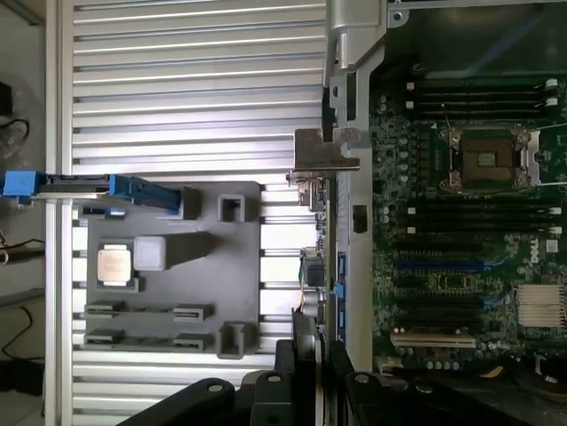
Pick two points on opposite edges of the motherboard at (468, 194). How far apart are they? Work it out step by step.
Physical span ≈ 31.2 cm
Edge pixels: (468, 79), (468, 363)
Apparent span = 363 - 79 = 284 px
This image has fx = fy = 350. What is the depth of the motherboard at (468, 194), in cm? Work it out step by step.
Depth = focal length * physical span / apparent span = 350 * 31.2 / 284 = 38.5 cm
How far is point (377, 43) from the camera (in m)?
0.254
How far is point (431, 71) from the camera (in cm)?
37.6
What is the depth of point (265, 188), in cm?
42.7
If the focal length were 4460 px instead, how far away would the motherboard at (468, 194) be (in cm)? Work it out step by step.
Depth = focal length * physical span / apparent span = 4460 * 31.2 / 284 = 490.0 cm
